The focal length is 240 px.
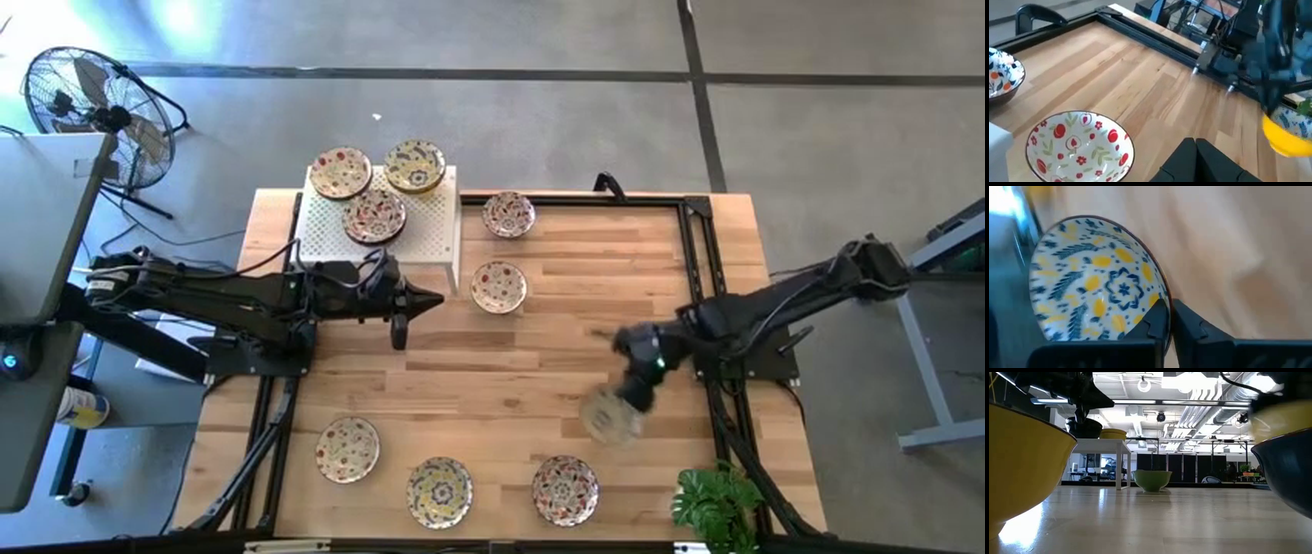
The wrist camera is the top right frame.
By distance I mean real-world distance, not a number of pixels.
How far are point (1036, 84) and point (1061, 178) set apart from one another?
7.64 inches

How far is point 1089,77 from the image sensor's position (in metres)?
0.495

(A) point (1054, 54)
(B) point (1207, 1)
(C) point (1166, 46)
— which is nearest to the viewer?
(A) point (1054, 54)

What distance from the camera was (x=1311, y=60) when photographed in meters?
0.350

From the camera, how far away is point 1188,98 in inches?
21.41

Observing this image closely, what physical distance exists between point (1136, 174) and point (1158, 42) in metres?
0.429

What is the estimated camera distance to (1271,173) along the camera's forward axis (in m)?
0.426

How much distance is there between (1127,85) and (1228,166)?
445 millimetres

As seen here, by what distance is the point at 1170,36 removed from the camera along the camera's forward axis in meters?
0.793

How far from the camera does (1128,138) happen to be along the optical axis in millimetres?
321

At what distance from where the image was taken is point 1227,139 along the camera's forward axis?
1.542ft

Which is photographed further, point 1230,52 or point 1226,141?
point 1230,52

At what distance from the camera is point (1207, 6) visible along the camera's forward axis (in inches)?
66.60

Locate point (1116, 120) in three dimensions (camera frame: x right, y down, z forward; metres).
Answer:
(-0.057, 0.051, 0.422)

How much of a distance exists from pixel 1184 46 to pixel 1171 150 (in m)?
0.392

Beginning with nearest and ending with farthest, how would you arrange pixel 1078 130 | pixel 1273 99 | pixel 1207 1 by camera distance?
pixel 1078 130 < pixel 1273 99 < pixel 1207 1

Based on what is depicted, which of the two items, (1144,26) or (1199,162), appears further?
(1144,26)

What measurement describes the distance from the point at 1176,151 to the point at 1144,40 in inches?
24.48

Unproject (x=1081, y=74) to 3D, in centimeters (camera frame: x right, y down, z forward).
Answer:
(-13.2, -3.1, 49.4)

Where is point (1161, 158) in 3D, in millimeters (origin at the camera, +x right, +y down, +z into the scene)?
(19, 108, 382)

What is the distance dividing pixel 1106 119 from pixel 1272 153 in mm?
355

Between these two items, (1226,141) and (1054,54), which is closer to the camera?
(1226,141)

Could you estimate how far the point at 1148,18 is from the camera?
199.0 cm
